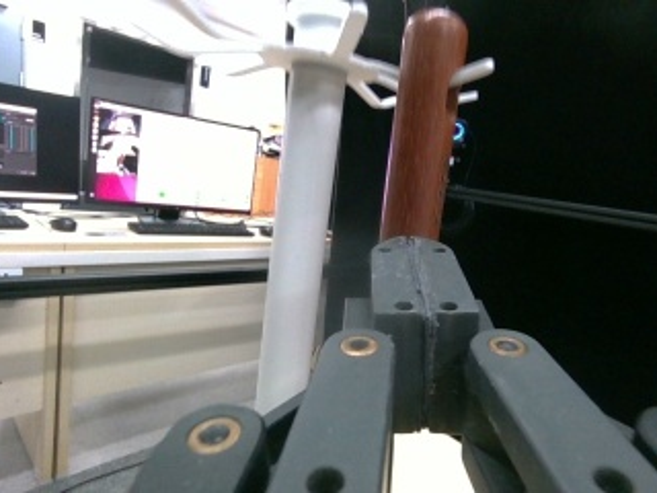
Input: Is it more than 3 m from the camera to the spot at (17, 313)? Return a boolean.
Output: false
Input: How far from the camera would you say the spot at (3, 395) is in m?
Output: ~1.23 m
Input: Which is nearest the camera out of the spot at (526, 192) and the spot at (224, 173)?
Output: the spot at (526, 192)
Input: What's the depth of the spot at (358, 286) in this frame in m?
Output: ~1.47 m
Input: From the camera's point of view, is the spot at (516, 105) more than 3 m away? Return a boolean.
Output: false
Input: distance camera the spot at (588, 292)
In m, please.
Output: ~1.14 m
